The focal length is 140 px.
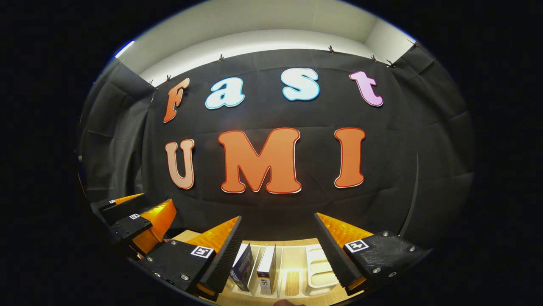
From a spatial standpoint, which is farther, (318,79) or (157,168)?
(157,168)

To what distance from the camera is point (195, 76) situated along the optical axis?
2.004 feet

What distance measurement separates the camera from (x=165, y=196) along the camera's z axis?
661mm

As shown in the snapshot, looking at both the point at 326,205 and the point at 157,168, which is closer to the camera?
the point at 326,205

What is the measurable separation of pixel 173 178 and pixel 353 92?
1.113 metres

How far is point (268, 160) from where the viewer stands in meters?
0.555

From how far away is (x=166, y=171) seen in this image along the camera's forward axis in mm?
640

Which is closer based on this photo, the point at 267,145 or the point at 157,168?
the point at 267,145

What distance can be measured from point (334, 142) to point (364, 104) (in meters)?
0.297

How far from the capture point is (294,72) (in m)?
0.557

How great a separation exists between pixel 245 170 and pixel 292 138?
0.247 m

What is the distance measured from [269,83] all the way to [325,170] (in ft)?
1.717

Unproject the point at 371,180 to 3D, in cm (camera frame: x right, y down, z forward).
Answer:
(49.3, 13.9, 53.1)

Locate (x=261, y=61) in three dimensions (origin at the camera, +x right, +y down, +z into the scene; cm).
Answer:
(-6.0, -60.1, 58.1)

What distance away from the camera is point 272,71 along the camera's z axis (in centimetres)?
57.0

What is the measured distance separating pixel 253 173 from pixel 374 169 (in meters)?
0.582

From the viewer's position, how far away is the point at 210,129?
590mm

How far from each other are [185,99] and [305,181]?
0.829 meters

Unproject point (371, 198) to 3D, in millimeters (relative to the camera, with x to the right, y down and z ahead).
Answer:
(527, 254, 548)

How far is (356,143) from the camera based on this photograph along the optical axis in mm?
516

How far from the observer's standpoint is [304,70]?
1.806 ft
